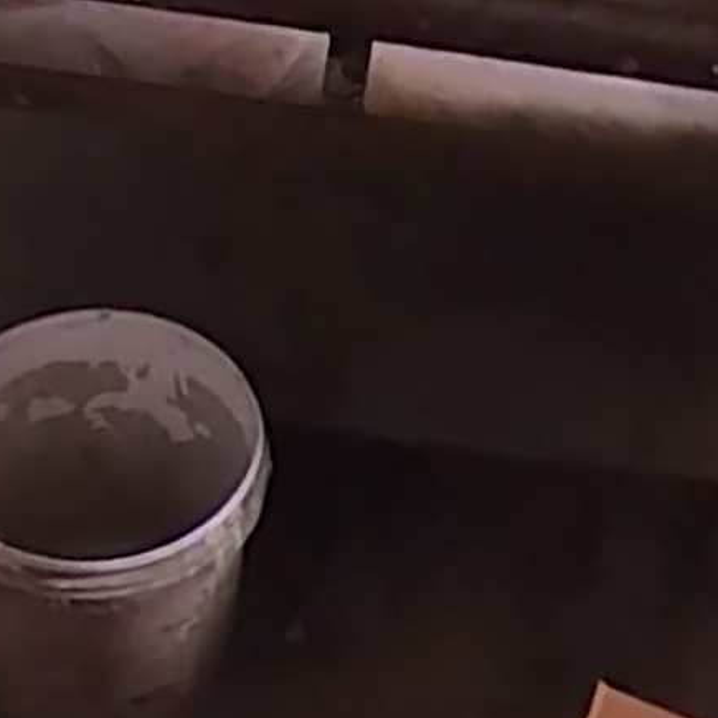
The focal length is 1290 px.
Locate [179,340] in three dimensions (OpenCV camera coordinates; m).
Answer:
(-0.178, -0.018, 1.276)

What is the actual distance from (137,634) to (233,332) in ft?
0.98

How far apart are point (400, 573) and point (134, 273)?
1.583 feet

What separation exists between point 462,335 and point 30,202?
0.44m

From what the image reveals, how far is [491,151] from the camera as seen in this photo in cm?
115.3

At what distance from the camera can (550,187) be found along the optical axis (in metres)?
1.19

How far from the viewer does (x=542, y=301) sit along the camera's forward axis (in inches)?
50.10

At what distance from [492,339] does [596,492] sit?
0.895ft

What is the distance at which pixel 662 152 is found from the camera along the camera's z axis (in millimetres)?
1158

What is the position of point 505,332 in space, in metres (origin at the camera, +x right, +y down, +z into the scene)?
(0.144, -0.026, 1.279)

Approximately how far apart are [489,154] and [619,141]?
12.1 centimetres

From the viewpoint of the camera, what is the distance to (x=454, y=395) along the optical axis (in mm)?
1333

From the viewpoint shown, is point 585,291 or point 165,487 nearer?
point 585,291

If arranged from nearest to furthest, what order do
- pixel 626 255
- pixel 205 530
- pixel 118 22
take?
pixel 205 530 → pixel 626 255 → pixel 118 22

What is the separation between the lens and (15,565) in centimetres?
108.0

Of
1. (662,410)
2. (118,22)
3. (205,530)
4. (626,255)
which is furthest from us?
(118,22)

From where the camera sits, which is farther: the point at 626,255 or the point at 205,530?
the point at 626,255

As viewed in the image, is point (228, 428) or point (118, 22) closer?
point (228, 428)

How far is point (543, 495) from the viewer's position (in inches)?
58.06

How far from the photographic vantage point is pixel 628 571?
149.1cm

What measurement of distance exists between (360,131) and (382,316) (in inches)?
8.30

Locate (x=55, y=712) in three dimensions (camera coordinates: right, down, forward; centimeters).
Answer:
(-29.6, 34.3, 128.3)

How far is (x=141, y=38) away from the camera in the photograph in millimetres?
1840
